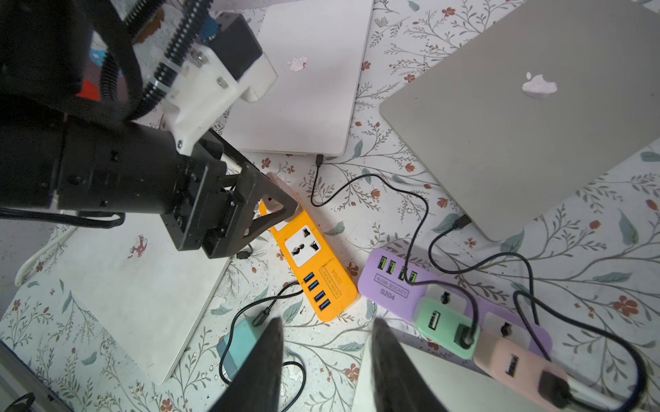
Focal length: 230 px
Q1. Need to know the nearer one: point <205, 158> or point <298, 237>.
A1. point <205, 158>

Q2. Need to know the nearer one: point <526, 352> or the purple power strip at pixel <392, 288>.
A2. point <526, 352>

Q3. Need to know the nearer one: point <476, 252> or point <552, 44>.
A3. point <476, 252>

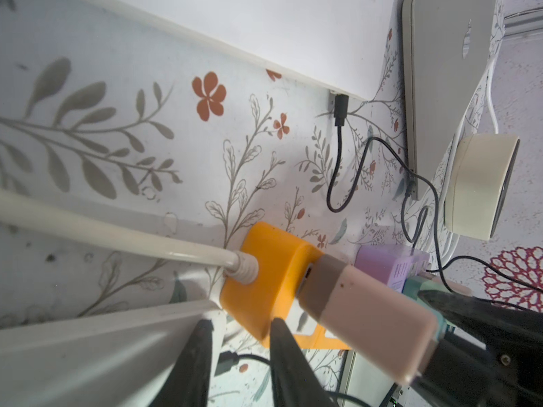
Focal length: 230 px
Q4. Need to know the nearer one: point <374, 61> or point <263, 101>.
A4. point <263, 101>

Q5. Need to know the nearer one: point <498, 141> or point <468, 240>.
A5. point <498, 141>

